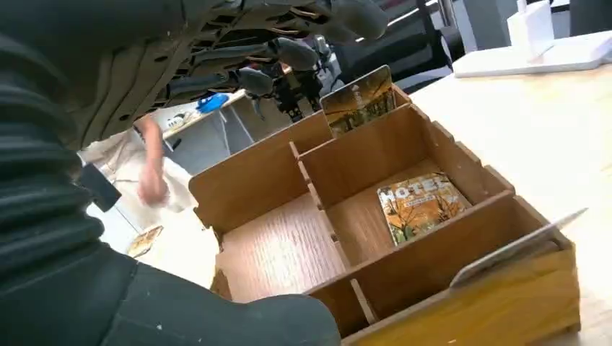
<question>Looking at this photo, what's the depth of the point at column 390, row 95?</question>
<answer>It's about 24.0cm away.</answer>
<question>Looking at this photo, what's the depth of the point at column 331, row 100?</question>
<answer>It's about 22.7cm away.</answer>
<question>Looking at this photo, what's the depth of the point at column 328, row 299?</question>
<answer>It's about 17.3cm away.</answer>
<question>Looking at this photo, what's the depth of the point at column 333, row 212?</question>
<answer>It's about 25.5cm away.</answer>
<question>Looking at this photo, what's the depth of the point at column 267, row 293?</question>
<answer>It's about 22.1cm away.</answer>
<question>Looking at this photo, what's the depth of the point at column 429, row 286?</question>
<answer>It's about 18.4cm away.</answer>
